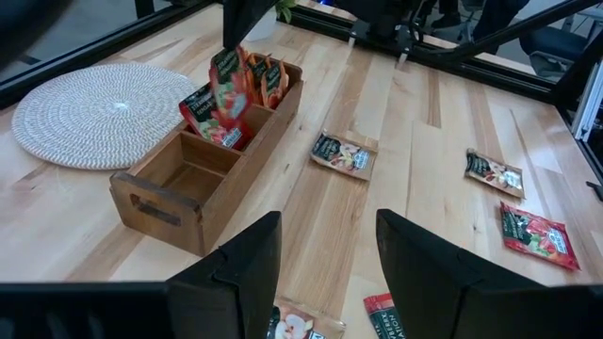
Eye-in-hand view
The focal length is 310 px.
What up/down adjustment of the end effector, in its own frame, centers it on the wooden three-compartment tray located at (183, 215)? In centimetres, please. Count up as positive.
-5.0

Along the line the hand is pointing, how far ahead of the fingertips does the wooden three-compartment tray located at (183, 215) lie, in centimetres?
10.3

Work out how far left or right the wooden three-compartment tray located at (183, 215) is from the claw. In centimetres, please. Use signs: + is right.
-9.9

